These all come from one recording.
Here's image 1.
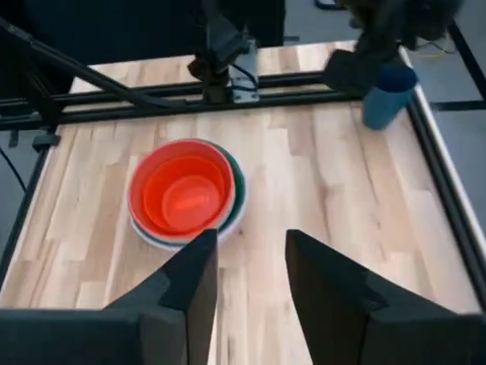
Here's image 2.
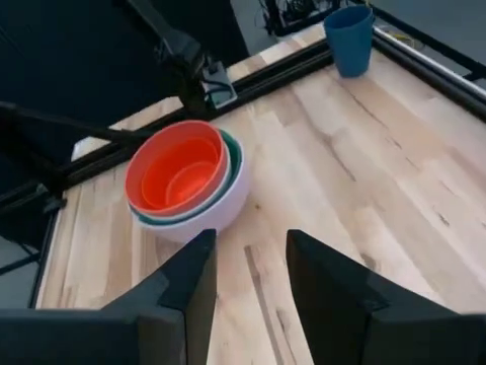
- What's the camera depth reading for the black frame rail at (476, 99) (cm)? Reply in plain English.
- 46.7 cm, roughly.
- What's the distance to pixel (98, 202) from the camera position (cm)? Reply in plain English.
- I'd say 64.4 cm.
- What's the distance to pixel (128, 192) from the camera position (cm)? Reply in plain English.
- I'd say 42.4 cm.
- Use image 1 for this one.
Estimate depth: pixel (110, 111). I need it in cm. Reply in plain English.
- Roughly 68.8 cm.
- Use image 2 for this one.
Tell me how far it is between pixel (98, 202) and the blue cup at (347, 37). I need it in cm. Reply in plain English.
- Looks like 55.0 cm.
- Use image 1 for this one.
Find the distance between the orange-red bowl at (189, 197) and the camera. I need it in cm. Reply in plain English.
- That's 51.1 cm.
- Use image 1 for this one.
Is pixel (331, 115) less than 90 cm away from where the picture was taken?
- yes
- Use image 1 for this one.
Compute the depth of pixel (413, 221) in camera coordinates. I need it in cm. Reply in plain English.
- It's roughly 53.4 cm from the lens.
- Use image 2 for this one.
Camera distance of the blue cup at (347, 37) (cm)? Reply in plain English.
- 55.9 cm or so.
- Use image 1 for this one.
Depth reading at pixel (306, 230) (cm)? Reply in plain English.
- Estimated at 53.7 cm.
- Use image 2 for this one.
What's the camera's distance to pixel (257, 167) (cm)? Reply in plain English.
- Approximately 55.2 cm.
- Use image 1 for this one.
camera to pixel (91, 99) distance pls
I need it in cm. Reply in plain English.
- Close to 70.5 cm.
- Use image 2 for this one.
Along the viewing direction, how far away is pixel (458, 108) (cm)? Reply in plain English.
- 48.9 cm, roughly.
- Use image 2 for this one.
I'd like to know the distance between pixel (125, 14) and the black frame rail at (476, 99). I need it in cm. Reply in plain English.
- Around 55.5 cm.
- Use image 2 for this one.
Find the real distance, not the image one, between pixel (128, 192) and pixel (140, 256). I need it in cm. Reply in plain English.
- It's about 13.4 cm.
